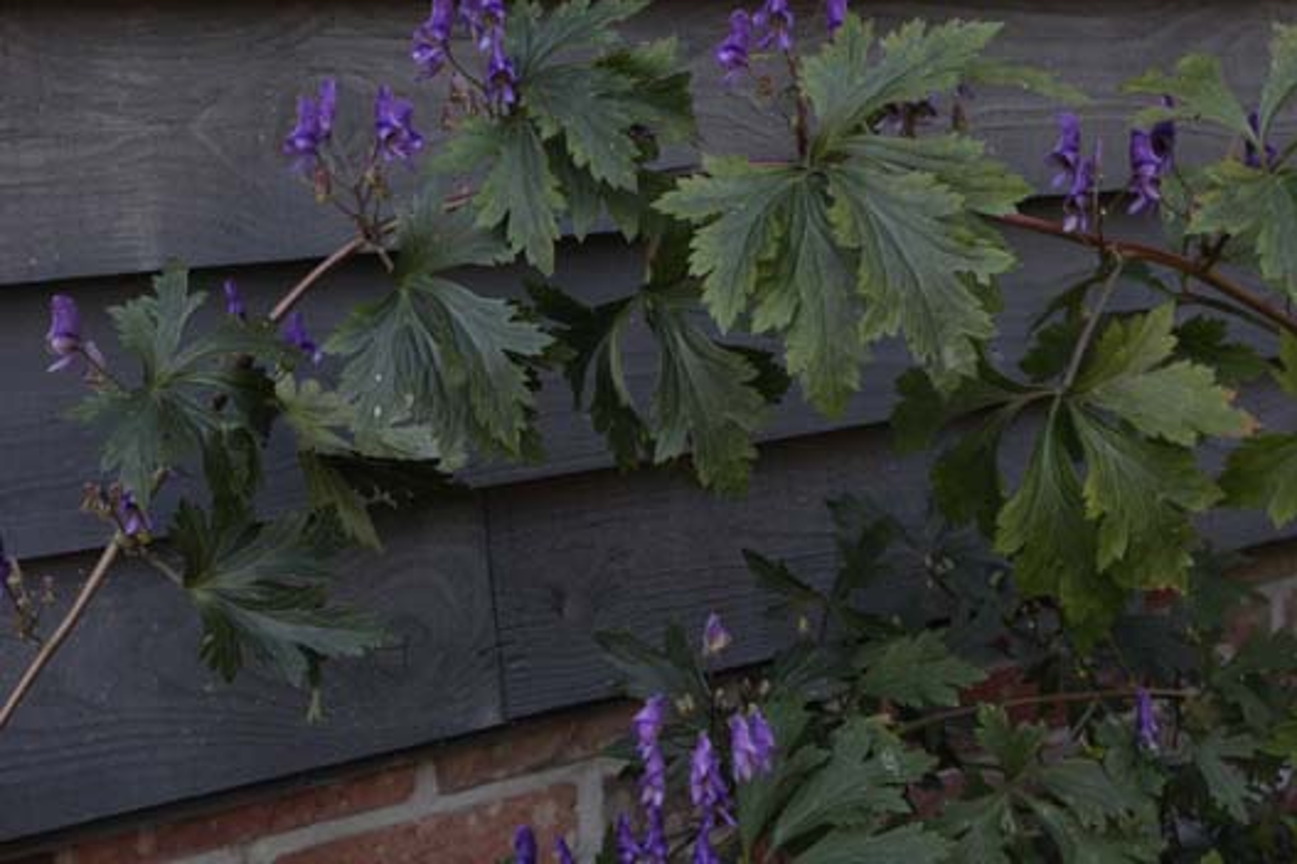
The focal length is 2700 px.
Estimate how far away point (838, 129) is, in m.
1.469
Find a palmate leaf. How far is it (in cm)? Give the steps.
Pixel: (441, 345)
Edge pixels: (412, 215), (466, 454)
Span in pixels = sqrt((466 - 412)^2 + (454 - 215)^2) = 245 px
Real span ≈ 13.5 cm
Depth = focal length * real span / span in pixels = 2700 * 13.5 / 245 = 148.8 cm
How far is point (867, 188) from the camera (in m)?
1.435
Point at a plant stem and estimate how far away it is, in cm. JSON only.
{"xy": [1231, 294], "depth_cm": 162.7}
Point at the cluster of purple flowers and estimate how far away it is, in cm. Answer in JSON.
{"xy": [481, 30], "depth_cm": 154.2}
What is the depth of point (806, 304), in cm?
143.0
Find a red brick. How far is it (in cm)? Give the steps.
Pixel: (532, 747)
Edge pixels: (436, 774), (633, 712)
Span in pixels = sqrt((633 - 436)^2 + (774 - 712)^2) = 207 px
Real span ≈ 15.4 cm
Depth = focal length * real span / span in pixels = 2700 * 15.4 / 207 = 200.9 cm
